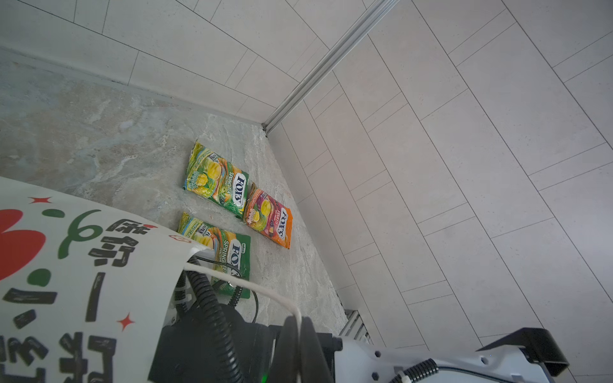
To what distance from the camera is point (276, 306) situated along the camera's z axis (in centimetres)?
51.2

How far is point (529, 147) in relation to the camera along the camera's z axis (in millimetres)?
490

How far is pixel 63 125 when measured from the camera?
0.35m

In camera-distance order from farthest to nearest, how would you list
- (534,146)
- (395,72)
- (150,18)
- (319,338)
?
(395,72)
(534,146)
(150,18)
(319,338)

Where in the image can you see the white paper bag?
(66,265)

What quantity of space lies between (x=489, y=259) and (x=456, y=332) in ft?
0.72

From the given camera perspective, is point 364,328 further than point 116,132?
Yes

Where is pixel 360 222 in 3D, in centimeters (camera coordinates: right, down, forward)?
(21.5, 6.2, 71.9)

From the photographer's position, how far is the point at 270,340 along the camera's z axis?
167 mm

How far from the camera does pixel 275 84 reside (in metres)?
0.71

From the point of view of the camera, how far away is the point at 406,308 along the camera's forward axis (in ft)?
2.19

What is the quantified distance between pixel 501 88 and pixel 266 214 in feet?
2.12

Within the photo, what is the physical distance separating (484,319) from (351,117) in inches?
25.63

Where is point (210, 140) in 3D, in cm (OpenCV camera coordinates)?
(-23.7, -16.2, 58.9)

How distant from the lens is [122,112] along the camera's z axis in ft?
1.44

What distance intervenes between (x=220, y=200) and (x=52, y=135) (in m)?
0.29

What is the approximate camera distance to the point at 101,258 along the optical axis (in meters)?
0.10

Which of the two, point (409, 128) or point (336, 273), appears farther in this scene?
point (336, 273)
